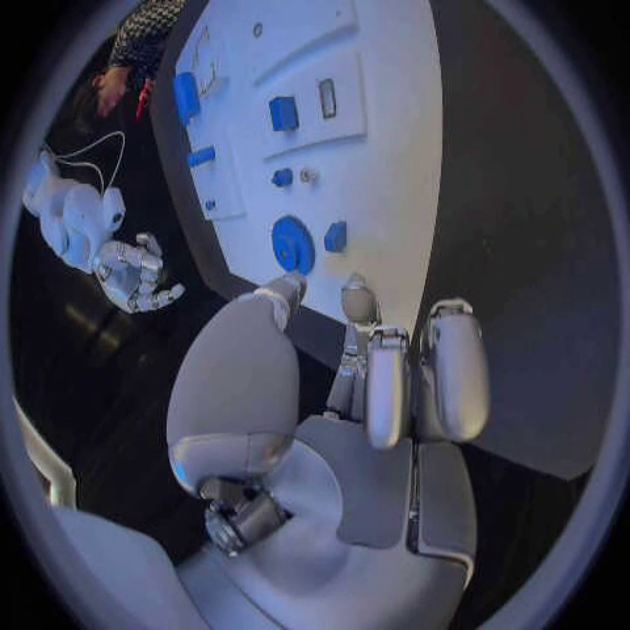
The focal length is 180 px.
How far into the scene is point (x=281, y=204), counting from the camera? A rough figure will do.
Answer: 7 inches.
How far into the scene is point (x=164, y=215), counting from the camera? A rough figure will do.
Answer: 17 inches.
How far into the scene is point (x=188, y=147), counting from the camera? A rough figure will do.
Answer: 9 inches.
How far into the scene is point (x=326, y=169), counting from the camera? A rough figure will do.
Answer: 5 inches.
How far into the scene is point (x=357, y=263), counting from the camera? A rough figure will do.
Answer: 7 inches.
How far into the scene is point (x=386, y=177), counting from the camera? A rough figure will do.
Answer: 4 inches.
